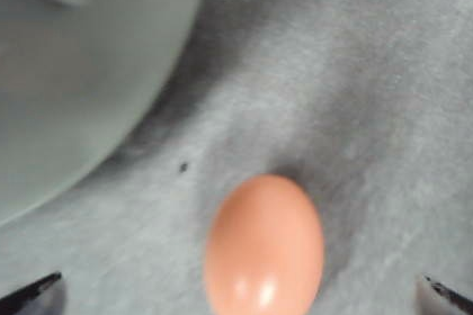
Image-space vertical direction needed to move the egg at pixel column 264, row 258 onto the pot at pixel column 17, row 68: up or down?

up

Does forward motion of 0.01 metres put the gripper's fingertips on the near side of the point level with the egg at pixel column 264, row 258? Return a boolean.

true

Across the image, toward the pot at pixel column 17, row 68, which way does the egg at pixel column 264, row 258 need to go? Left or right?

left

If the gripper moves 0.02 metres straight forward, do its fingertips undershoot the position level with the pot at pixel column 17, row 68? Return a boolean.

false

